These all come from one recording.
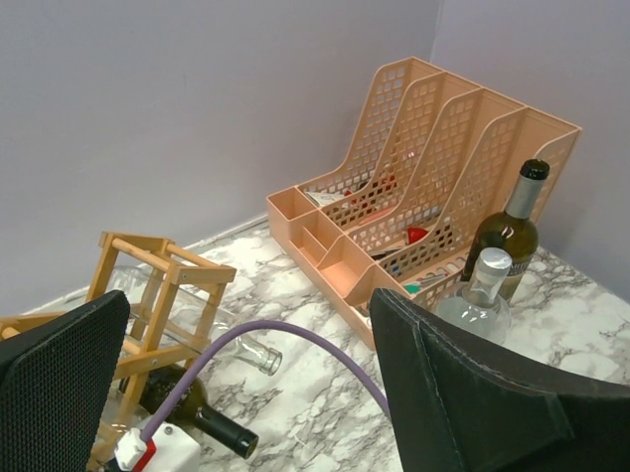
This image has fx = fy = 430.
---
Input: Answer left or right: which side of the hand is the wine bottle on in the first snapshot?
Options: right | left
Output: left
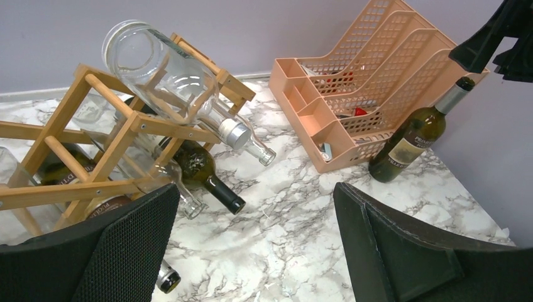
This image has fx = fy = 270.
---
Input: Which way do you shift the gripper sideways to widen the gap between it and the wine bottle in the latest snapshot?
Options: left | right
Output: right
